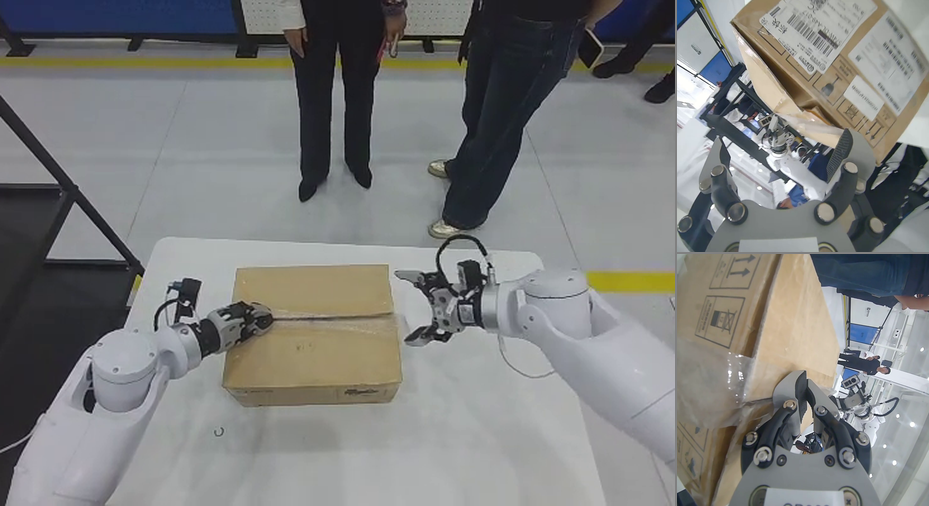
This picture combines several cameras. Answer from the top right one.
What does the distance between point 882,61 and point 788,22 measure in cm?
12.1

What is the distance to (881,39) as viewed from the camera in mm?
147

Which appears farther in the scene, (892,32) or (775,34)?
(892,32)

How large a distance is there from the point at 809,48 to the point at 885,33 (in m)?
0.105

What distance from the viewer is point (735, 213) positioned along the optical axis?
50mm

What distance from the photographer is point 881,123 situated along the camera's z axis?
0.157 meters

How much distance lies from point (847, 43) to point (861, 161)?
0.128 m

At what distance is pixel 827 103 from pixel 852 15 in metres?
0.109

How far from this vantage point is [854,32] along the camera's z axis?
0.448 feet

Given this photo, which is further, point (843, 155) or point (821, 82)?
point (821, 82)

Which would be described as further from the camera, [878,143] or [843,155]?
[878,143]

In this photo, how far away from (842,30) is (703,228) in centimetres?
20.5

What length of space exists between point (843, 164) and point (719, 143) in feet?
0.333

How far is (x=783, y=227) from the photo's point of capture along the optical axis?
50mm

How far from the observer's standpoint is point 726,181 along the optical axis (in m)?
0.066

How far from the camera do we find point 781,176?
0.864 meters

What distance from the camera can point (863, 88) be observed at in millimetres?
146

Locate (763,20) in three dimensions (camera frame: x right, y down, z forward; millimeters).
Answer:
(-39, -106, 108)

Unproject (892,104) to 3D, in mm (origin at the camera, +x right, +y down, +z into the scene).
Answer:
(112, -27, 159)

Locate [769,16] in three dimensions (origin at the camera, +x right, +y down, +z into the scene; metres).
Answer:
(-0.033, -0.111, 0.110)

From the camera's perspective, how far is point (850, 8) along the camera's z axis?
13.3 cm
